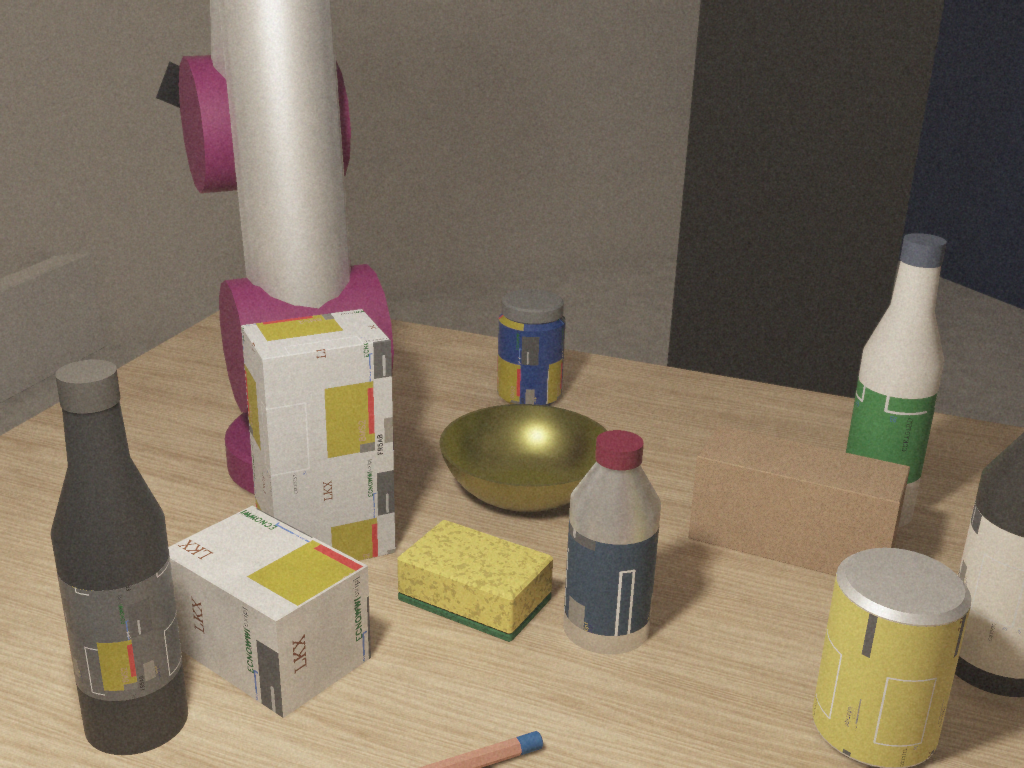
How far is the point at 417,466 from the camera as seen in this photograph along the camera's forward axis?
38.37 inches

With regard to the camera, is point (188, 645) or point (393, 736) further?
point (188, 645)

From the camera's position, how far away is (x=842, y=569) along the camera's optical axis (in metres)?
0.655

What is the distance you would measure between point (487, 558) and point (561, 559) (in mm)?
87

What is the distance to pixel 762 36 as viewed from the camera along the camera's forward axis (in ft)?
6.887

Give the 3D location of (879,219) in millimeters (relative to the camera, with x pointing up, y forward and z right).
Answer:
(313, 2152, 700)

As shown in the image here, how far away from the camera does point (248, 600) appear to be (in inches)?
26.44

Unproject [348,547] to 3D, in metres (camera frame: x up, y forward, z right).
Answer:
(-0.120, 0.832, -0.120)

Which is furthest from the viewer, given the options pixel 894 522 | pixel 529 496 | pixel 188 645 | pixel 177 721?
pixel 529 496

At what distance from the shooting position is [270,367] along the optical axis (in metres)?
0.749

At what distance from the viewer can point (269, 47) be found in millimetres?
813

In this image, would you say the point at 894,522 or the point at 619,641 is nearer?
the point at 619,641

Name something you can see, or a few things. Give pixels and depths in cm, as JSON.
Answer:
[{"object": "box", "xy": [323, 428], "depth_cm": 78.4}, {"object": "sponge", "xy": [475, 579], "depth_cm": 76.1}]

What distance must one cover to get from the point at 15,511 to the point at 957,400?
9.178ft

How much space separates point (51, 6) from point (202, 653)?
2.678 meters

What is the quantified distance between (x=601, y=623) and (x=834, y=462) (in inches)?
9.21

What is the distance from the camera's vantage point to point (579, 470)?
95.1 cm

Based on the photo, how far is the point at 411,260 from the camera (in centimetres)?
372.7
